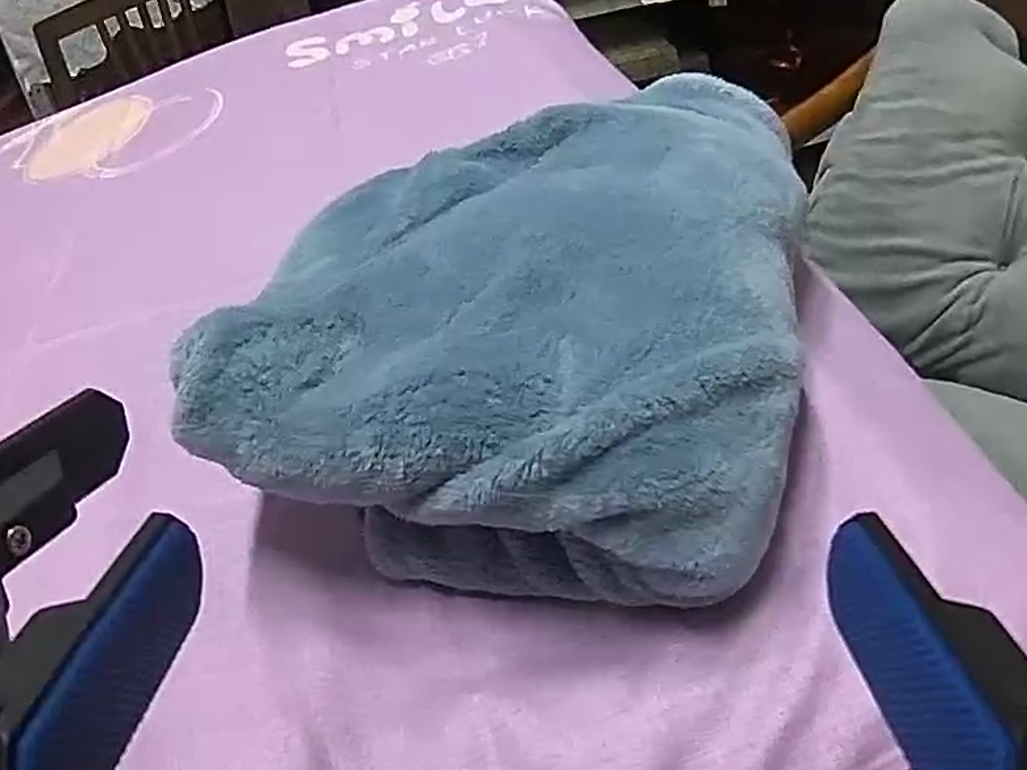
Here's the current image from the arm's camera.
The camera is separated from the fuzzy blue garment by 8.9 inches.
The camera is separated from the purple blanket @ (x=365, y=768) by 8.3 inches.
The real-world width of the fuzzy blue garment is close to 7.4 inches.
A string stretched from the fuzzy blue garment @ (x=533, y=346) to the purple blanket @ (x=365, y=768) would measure 5.4 inches.
